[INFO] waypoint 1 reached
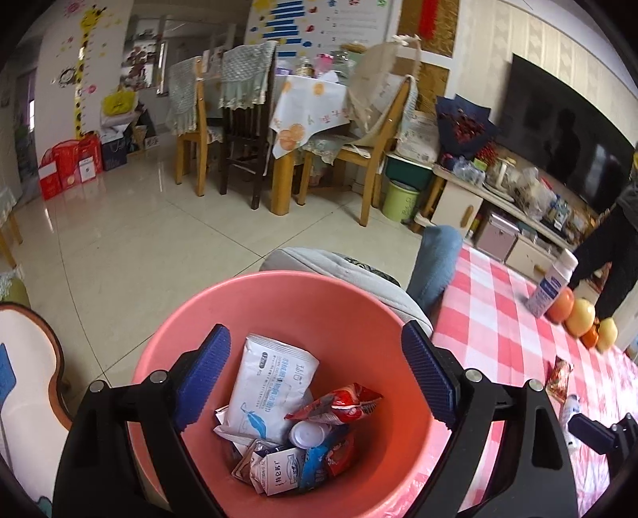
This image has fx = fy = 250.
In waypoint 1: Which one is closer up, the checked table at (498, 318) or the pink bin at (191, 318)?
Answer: pink bin
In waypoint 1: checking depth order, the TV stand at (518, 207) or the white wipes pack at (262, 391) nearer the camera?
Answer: white wipes pack
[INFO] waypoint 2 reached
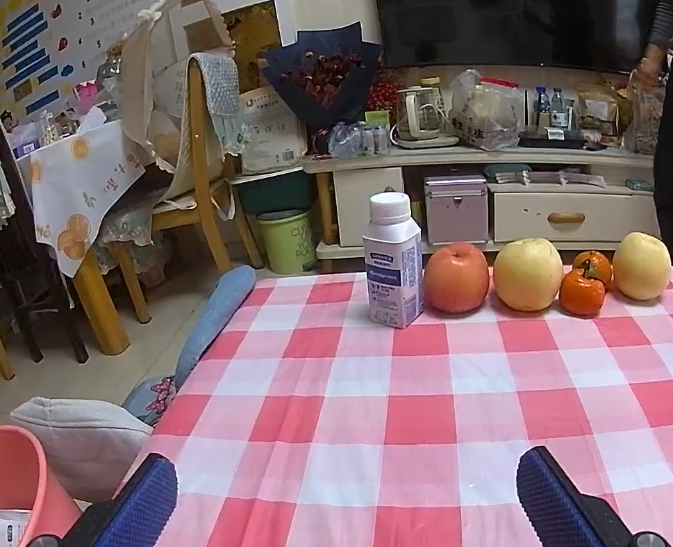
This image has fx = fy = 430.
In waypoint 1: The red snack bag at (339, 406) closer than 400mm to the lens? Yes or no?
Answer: yes
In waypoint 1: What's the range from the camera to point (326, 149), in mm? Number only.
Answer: 1226
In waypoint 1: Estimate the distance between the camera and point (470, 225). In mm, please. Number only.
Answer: 1224
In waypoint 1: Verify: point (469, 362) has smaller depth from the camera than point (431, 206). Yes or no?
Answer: yes
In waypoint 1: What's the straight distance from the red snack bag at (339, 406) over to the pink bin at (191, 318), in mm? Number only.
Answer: 146
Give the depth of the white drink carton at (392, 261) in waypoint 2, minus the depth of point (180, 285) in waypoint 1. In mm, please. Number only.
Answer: -448
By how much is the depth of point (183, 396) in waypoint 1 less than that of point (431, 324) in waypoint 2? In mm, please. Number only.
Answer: 374
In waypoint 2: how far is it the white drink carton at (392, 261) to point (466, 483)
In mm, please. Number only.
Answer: 220
